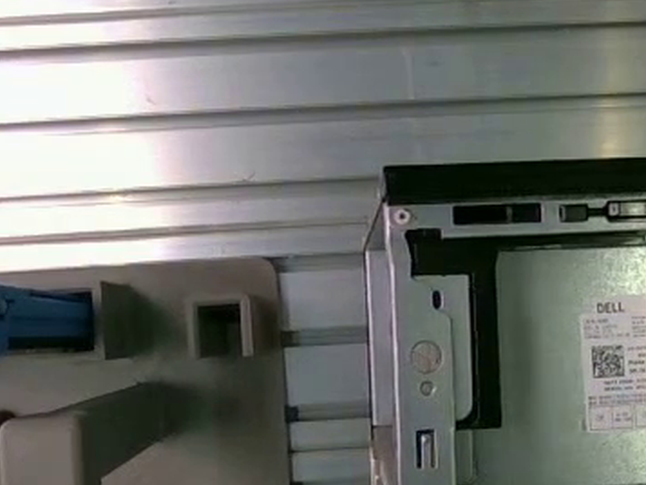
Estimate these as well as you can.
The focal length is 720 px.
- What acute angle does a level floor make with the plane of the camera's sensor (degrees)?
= 7
